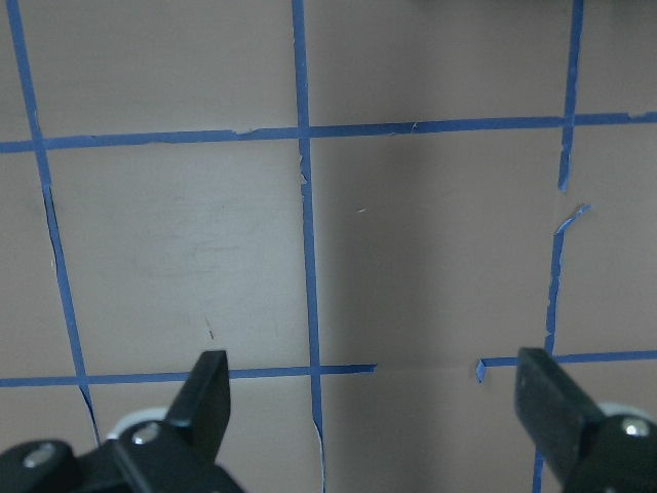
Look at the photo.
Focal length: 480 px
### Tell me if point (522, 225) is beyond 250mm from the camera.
yes

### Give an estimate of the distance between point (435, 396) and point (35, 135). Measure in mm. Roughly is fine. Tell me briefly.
Around 457mm.

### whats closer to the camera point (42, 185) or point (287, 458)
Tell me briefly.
Point (42, 185), by the look of it.

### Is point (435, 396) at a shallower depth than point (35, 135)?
no

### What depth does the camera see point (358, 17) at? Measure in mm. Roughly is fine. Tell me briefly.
406mm, roughly.

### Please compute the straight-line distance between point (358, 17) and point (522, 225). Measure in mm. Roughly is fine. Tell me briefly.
239mm

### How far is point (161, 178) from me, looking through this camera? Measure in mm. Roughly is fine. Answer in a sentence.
The camera is 436mm from point (161, 178).

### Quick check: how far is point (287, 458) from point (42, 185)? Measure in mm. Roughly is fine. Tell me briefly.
About 366mm, straight-line.

